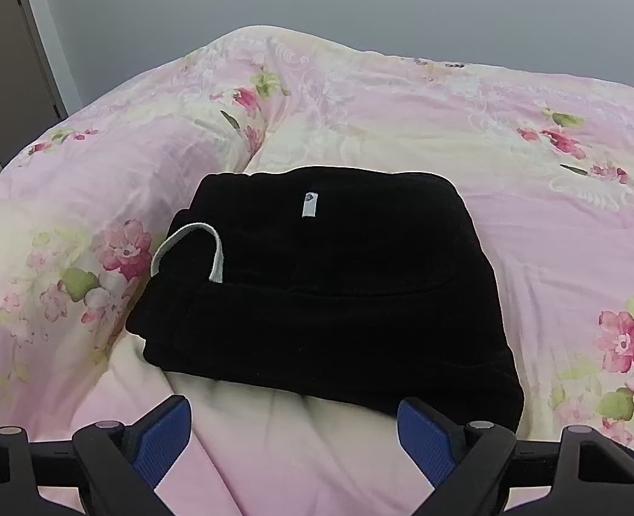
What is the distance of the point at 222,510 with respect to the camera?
0.275 m

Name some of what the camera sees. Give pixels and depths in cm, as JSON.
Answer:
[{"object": "folded black pants", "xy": [328, 285], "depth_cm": 39.0}, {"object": "bed", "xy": [564, 207], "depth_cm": 53.4}]

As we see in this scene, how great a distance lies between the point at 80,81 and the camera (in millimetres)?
2439

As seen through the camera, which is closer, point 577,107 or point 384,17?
point 577,107

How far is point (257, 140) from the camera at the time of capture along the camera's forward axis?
0.730m

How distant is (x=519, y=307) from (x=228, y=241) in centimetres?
29.2

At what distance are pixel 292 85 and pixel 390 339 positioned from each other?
2.153 feet

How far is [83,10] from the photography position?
2.118 m

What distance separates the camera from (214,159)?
637 millimetres

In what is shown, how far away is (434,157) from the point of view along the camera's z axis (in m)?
0.641

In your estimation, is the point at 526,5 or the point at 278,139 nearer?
the point at 278,139

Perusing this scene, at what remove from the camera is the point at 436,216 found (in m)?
0.428

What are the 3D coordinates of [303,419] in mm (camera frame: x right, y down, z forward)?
(-10, 127, 340)

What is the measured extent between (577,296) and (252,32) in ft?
2.840

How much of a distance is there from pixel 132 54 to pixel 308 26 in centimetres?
105.9

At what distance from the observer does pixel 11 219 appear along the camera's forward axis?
377 millimetres

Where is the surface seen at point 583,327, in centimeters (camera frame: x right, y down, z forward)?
(26.3, 6.2, 38.5)
